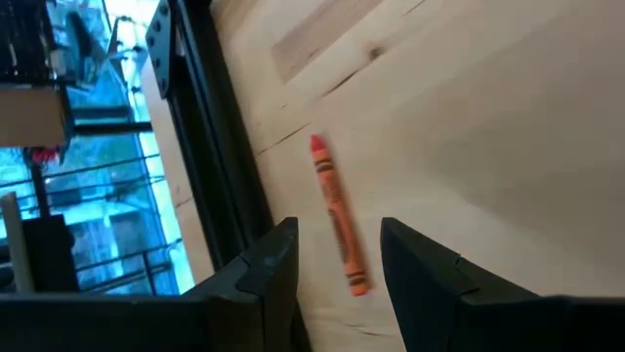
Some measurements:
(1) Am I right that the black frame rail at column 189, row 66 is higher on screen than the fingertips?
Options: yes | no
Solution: yes
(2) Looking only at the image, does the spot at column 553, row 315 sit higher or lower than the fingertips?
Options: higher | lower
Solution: lower
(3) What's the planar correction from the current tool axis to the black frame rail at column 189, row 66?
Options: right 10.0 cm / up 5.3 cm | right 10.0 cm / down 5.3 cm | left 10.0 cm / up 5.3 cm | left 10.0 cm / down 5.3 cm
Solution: left 10.0 cm / up 5.3 cm
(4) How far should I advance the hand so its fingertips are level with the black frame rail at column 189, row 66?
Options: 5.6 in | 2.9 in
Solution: 5.6 in
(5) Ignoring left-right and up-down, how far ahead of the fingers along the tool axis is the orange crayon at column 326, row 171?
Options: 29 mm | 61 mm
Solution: 61 mm
